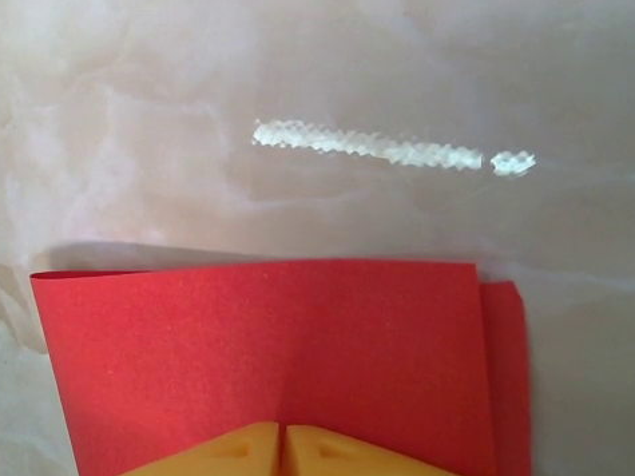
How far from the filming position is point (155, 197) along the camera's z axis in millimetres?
93

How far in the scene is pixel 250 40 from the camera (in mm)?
79

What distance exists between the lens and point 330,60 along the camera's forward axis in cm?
7.4

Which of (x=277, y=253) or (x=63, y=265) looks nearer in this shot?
(x=277, y=253)

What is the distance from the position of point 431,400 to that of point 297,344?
22 mm

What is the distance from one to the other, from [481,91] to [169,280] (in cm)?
6.0

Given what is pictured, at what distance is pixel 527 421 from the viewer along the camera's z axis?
71 millimetres

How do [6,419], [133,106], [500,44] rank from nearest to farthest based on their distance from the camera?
[500,44], [133,106], [6,419]

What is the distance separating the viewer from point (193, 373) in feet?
0.314

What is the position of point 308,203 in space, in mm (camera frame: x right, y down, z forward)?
(-2, -5, 80)

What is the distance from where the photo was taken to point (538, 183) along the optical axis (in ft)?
0.215

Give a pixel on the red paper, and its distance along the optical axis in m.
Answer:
[285,336], 0.085 m

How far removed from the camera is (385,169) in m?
0.074

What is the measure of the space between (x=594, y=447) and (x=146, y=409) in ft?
0.258

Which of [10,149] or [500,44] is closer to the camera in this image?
[500,44]

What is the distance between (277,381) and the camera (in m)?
0.088

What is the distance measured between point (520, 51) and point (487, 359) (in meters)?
0.039

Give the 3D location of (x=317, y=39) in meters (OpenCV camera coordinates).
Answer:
(0.000, -0.028, 0.074)
